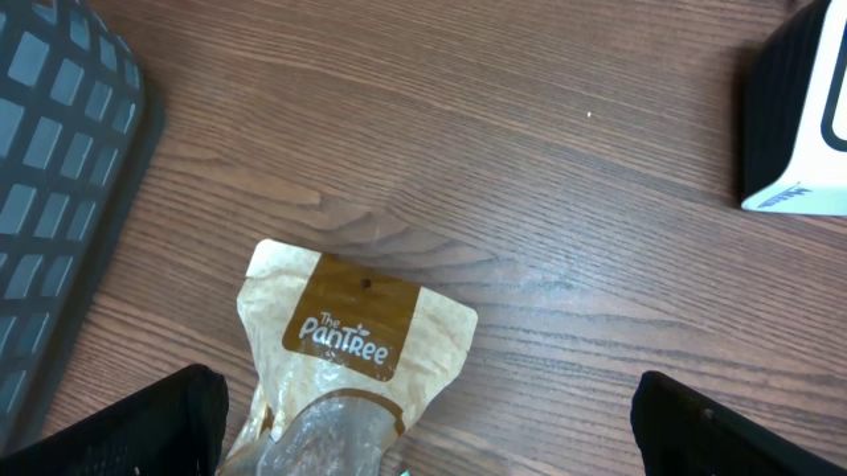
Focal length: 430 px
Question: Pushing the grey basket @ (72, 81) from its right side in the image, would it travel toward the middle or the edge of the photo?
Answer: the edge

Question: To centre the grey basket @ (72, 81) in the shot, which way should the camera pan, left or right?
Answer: left

